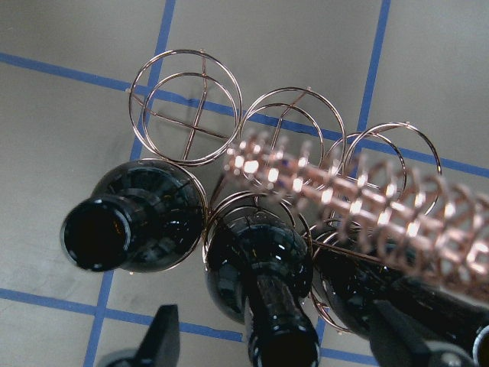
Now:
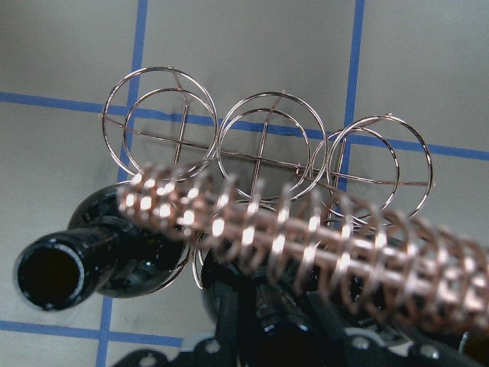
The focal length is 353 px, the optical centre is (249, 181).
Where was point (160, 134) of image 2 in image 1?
[176, 117]
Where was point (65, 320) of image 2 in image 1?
[63, 293]
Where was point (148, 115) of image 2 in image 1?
[167, 97]
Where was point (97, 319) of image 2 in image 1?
[95, 295]
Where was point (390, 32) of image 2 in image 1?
[410, 44]
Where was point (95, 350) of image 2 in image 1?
[89, 326]
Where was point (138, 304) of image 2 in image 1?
[137, 284]
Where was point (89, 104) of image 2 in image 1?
[109, 80]
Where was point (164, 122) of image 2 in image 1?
[181, 106]
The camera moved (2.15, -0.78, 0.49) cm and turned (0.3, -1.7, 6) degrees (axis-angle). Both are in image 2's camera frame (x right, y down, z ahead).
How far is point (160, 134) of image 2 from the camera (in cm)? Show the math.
Same point in image 1: (176, 117)
Lens distortion: small
Corrected for the turn = (176, 117) rotated by (-0.3, 1.7, -6) degrees = (181, 127)
Parallax in x = 181 − 160 = 21 px
Pixels from centre = 181 − 249 = -68 px
Depth = (focal length × move right − pixels from centre × move ahead) / parallax = (353 × 2.15 − (-68) × 0.49) / 21 = (758.95 − (-33.32)) / 21 = 792.27 / 21 = 37.7 cm
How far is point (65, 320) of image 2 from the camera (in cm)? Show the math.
Same point in image 1: (63, 293)
Lens distortion: small
Corrected for the turn = (63, 293) rotated by (-0.3, 1.7, -6) degrees = (88, 311)
Parallax in x = 88 − 65 = 23 px
Pixels from centre = 88 − 249 = -161 px
Depth = (focal length × move right − pixels from centre × move ahead) / parallax = (353 × 2.15 − (-161) × 0.49) / 23 = (758.95 − (-78.89)) / 23 = 837.84 / 23 = 36.4 cm
